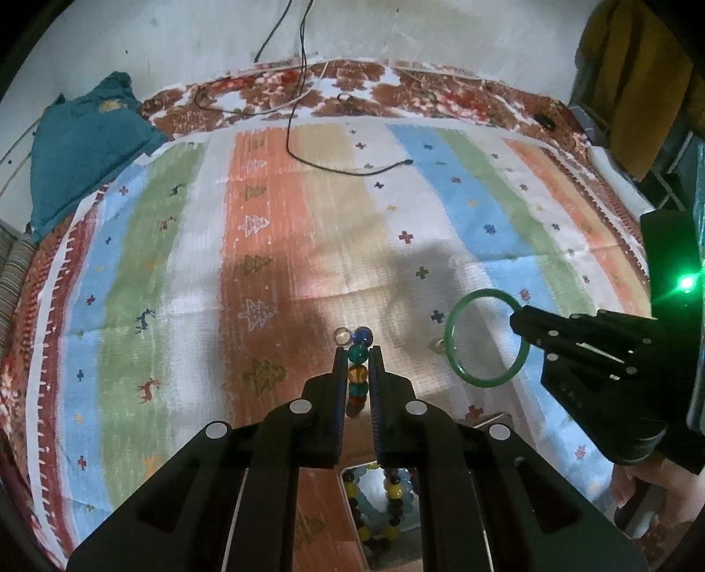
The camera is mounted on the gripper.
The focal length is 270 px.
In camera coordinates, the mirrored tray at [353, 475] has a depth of 184 millimeters.
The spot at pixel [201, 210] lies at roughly 334 millimeters from the camera.
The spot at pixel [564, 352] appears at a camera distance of 120 millimeters.
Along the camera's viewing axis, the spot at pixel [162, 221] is 319 millimeters out.
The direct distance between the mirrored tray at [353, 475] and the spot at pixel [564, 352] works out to 181 millimeters.
